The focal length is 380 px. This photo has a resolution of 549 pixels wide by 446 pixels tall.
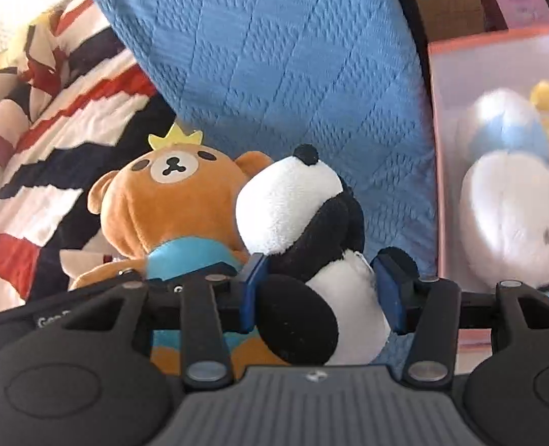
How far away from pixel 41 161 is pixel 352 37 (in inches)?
26.47

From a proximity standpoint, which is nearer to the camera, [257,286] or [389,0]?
[257,286]

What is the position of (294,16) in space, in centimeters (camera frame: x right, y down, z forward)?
(1.6, -21.3, 34.7)

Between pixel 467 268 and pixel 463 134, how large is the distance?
0.458 ft

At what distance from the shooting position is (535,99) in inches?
12.56

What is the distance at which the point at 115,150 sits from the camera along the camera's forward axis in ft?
1.737

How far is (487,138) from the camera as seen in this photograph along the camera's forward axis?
1.020 ft

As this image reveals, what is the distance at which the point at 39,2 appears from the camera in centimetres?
110.9

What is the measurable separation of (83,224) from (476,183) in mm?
484

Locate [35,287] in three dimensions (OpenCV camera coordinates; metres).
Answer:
(-0.346, 0.102, 0.458)

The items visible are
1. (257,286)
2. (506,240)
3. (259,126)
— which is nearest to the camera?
(257,286)

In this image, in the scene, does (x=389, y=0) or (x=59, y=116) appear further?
(x=59, y=116)

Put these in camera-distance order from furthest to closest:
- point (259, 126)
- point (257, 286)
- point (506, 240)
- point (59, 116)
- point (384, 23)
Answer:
point (59, 116) > point (259, 126) > point (384, 23) > point (506, 240) > point (257, 286)

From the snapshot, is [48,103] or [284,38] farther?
[48,103]

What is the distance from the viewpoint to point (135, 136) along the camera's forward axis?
1.773 ft

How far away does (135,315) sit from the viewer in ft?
0.264

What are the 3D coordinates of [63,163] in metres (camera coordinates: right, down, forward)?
(-0.383, -0.095, 0.592)

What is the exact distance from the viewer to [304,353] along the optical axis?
0.120m

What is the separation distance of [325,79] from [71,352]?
1.349 feet

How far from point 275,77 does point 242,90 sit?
5.5 cm

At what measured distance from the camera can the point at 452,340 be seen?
0.218ft

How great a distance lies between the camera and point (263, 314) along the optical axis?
4.74 inches

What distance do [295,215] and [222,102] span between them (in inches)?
15.76
